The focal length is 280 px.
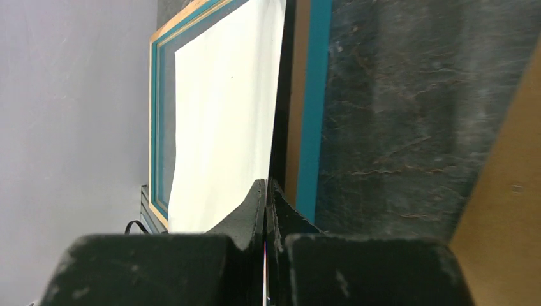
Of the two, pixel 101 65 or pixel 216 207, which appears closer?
pixel 216 207

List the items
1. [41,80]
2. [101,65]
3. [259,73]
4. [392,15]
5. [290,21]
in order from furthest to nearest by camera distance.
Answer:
[101,65] → [41,80] → [259,73] → [290,21] → [392,15]

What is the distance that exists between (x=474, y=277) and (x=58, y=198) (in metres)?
0.720

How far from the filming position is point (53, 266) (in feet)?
2.015

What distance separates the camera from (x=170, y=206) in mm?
469

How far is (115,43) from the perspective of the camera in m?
0.583

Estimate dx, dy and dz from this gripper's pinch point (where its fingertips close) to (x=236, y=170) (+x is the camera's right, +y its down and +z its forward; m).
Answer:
(-0.034, 0.001, 0.153)

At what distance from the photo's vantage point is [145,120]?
0.655 meters

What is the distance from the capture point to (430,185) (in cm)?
14.4

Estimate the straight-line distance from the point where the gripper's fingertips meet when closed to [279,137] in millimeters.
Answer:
65

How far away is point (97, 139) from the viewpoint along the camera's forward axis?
60.6 cm

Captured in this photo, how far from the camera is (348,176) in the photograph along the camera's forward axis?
18.6cm

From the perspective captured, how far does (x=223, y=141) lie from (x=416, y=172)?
0.728ft

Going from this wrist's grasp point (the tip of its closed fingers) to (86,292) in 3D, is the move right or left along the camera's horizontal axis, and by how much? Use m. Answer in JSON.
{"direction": "left", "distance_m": 0.018}

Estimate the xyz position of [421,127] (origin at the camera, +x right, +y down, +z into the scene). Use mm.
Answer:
(82, -14, 147)

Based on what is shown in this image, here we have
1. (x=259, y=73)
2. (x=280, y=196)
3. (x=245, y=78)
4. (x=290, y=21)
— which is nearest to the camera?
(x=280, y=196)

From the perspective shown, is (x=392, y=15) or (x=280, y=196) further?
(x=392, y=15)

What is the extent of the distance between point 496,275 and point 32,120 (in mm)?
708

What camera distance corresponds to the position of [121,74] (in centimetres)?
60.3

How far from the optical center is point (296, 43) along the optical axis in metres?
0.192

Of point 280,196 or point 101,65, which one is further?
point 101,65

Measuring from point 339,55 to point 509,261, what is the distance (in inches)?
5.72

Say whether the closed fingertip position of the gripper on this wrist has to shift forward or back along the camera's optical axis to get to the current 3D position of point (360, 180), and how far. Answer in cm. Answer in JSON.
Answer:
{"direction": "forward", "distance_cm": 2.9}

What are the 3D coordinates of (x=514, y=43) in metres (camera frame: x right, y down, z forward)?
(0.103, -0.047, 0.115)

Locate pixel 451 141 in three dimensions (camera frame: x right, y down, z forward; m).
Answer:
(0.090, -0.006, 0.135)

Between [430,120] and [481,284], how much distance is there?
8.0 centimetres
